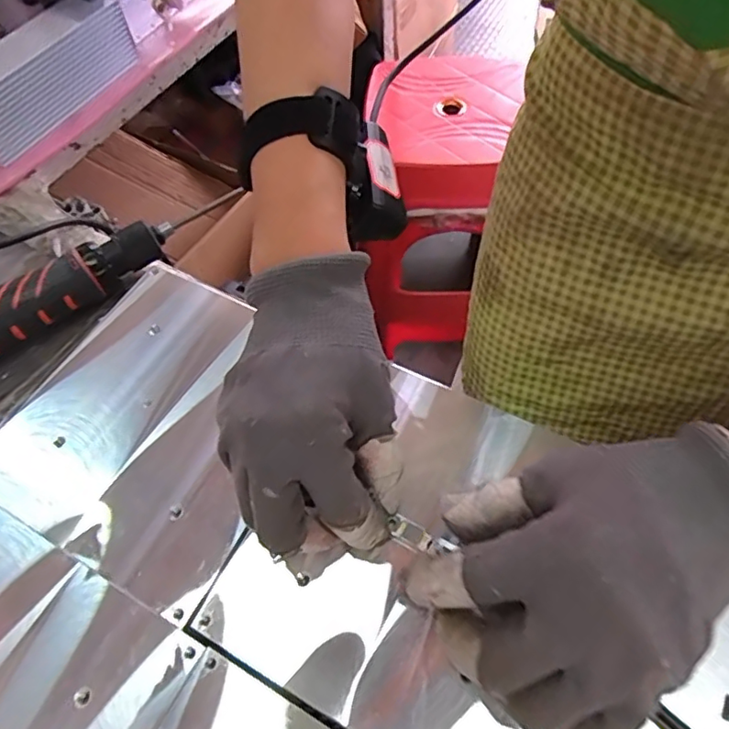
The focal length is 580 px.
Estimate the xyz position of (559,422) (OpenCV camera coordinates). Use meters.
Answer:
(0.198, 0.057, 0.590)

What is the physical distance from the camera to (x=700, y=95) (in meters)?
0.232

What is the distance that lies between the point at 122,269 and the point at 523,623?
1.150 feet

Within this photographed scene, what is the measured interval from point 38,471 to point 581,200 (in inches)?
15.49

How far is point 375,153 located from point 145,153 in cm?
72.6

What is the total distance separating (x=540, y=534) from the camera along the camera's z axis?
209 mm

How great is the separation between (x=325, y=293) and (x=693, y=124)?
10.15 inches

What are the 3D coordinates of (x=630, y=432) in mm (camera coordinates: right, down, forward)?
(260, 65, 572)

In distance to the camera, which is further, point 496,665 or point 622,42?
point 622,42

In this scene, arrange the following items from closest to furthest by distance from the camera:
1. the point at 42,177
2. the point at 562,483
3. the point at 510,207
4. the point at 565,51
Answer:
the point at 562,483
the point at 565,51
the point at 510,207
the point at 42,177

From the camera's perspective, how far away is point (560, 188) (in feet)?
1.399

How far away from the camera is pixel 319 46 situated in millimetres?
288

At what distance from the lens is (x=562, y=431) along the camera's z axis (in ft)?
1.972

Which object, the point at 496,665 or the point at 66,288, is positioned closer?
the point at 496,665

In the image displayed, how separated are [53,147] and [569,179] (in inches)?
18.23

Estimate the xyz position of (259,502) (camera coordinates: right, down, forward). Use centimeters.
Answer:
(-4.2, 5.5, 23.8)

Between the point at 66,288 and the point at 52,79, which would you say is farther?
the point at 52,79

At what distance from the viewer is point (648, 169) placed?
381 millimetres

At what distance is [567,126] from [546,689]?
36.6cm

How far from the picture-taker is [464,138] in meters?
0.889

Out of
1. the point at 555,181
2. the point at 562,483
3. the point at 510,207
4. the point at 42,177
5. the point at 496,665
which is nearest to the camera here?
the point at 496,665

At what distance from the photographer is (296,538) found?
23.9cm

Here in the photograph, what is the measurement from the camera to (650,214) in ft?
1.302
